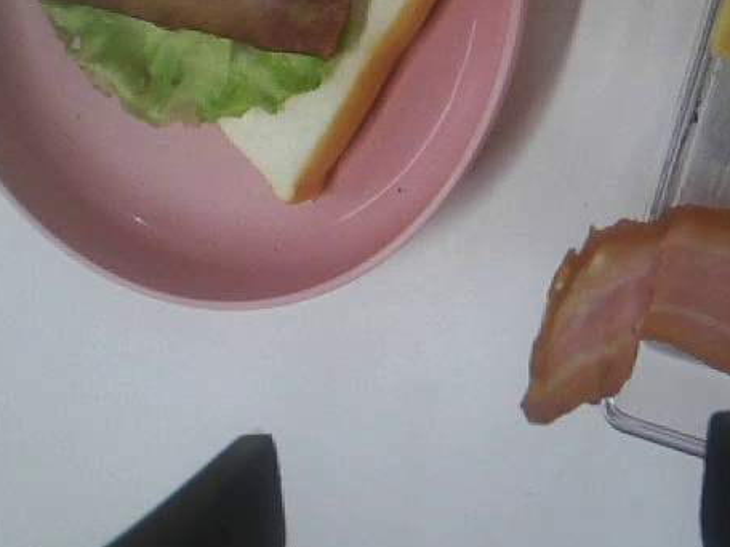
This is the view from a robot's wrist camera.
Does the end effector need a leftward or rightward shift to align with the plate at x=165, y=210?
left
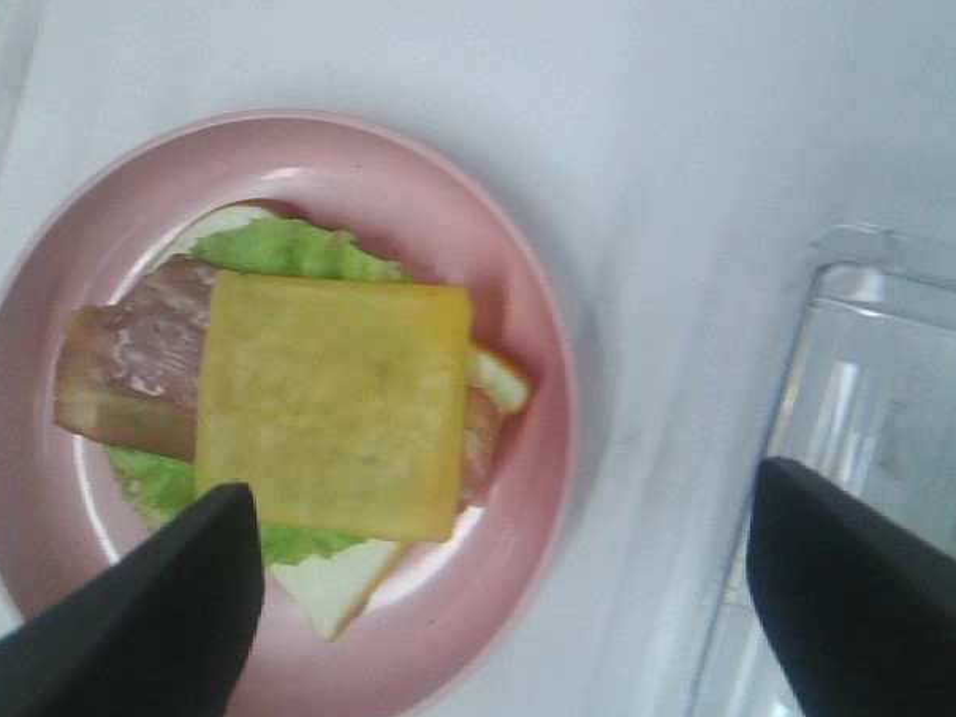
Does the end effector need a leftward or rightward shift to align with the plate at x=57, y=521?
left
